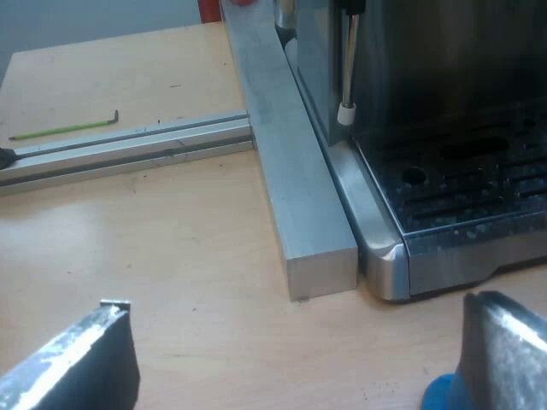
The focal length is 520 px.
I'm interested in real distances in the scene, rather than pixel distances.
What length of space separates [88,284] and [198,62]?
32.5 centimetres

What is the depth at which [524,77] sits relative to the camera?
1.374 feet

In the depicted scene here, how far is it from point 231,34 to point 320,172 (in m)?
0.24

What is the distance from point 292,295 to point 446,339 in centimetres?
11.1

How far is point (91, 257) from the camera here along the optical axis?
1.416ft

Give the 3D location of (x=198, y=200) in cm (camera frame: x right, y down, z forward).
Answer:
(-7.4, -1.6, 46.7)

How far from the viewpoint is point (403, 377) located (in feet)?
1.13

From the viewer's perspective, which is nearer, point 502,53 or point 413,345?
point 413,345

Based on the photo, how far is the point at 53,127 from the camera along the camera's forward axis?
0.56 metres

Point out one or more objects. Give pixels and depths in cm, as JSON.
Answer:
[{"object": "green hex key", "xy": [64, 129], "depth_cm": 55.0}, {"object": "thick aluminium bar", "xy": [291, 162], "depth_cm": 42.2}, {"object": "blue tamper", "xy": [440, 395], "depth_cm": 31.3}, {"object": "espresso machine", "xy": [444, 128], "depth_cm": 42.2}]

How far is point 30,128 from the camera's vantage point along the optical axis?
0.56m

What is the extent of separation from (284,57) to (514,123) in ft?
0.76

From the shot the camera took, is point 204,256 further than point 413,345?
Yes

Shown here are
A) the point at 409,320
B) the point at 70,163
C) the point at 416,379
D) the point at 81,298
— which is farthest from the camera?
the point at 70,163

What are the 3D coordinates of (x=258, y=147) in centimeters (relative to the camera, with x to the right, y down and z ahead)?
(-1.9, -6.0, 44.0)

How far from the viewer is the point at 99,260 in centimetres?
42.8

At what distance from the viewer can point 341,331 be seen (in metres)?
0.37

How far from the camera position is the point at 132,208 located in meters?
0.47
